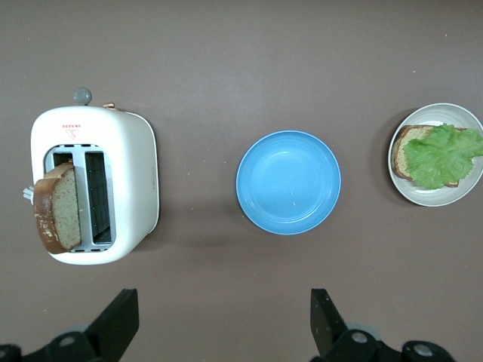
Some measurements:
[request] Looking at this photo's reflection in a mirror, which side of the picture is the toaster on, right or left?
[reply] right
[request] For someone behind the camera facing the same way, is the toaster on their left-hand side?
[reply] yes
